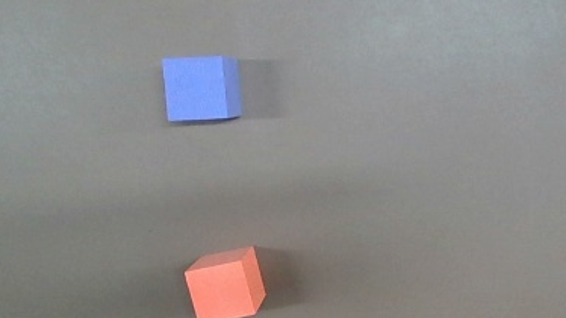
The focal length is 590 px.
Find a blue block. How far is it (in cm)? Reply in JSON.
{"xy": [200, 82], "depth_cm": 57.0}
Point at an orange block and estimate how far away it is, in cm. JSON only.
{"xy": [226, 286], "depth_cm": 60.7}
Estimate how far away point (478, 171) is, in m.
0.644
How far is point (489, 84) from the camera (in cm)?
62.5
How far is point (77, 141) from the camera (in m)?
0.645
